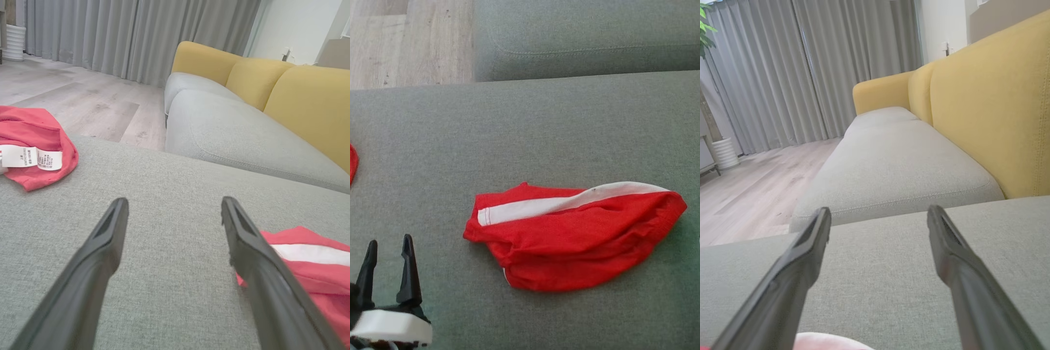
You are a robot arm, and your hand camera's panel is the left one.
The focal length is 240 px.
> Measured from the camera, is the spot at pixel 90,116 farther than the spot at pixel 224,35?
Nope
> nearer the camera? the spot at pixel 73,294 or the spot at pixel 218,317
spot at pixel 73,294
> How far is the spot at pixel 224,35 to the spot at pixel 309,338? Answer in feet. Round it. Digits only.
13
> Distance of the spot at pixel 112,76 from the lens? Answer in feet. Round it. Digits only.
11
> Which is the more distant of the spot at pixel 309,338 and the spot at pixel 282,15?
spot at pixel 282,15
